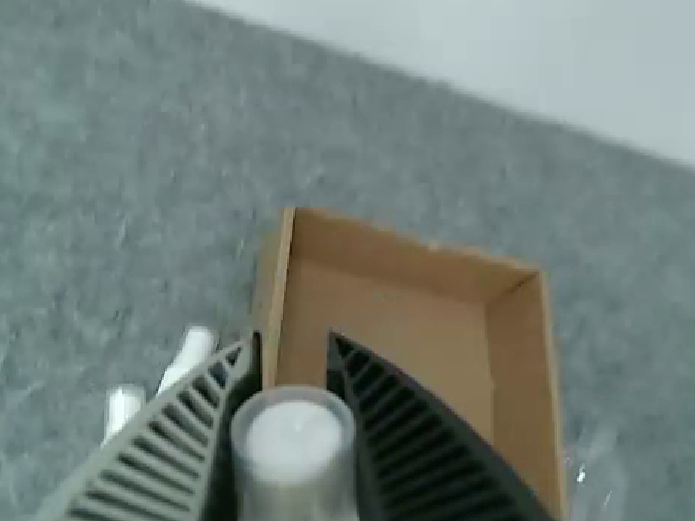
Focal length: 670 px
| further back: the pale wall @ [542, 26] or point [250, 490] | pale wall @ [542, 26] |
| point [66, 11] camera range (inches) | 19.1 |
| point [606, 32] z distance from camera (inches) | 21.7 |
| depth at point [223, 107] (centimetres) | 48.9 |
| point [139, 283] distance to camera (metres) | 0.394 |
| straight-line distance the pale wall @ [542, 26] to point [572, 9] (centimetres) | 2.4 |
